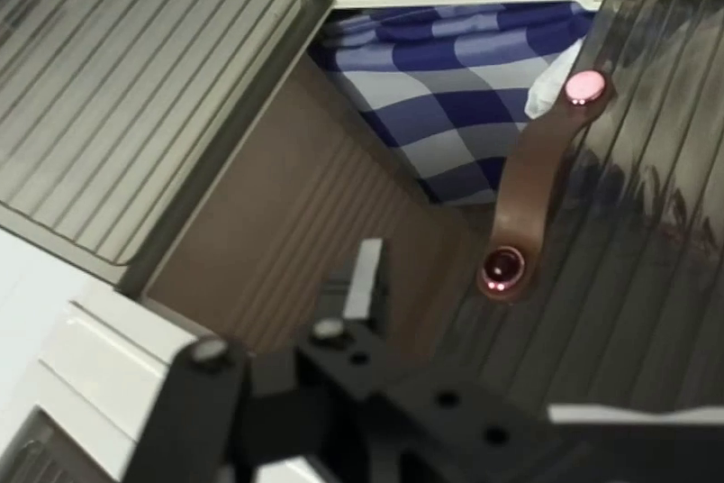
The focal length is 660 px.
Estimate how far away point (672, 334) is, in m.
0.19
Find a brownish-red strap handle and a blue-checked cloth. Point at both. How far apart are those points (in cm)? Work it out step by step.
Brownish-red strap handle: pixel (529, 181), depth ≈ 22.9 cm
Blue-checked cloth: pixel (433, 67), depth ≈ 38.3 cm
Difference across the image ≈ 7.7 cm
Depth difference = 38.3 - 22.9 = 15.4 cm
Total distance = √(difference across the image² + depth difference²) = √(7.7² + 15.4²) = 17.2 cm
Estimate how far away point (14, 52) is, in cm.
28.8
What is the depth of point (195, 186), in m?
0.36
